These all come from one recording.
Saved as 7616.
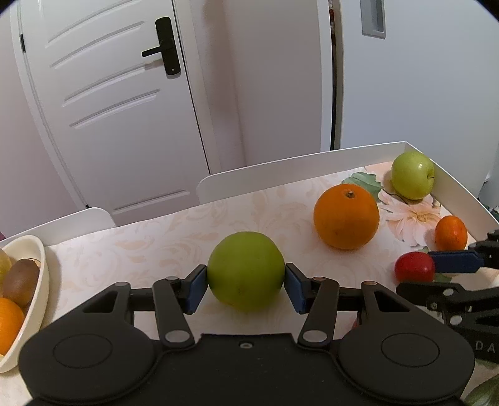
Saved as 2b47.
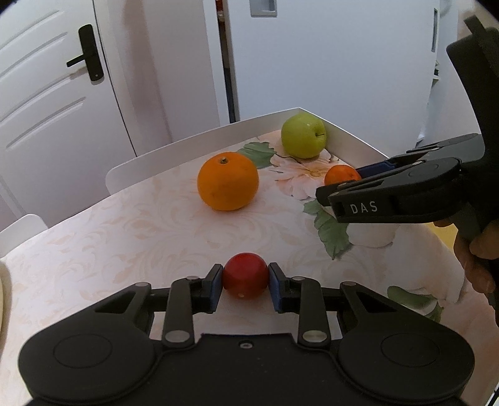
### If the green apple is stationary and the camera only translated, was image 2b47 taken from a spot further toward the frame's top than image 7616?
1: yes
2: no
2: no

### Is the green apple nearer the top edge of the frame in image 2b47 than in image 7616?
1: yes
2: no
1: yes

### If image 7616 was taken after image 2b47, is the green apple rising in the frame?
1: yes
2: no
2: no

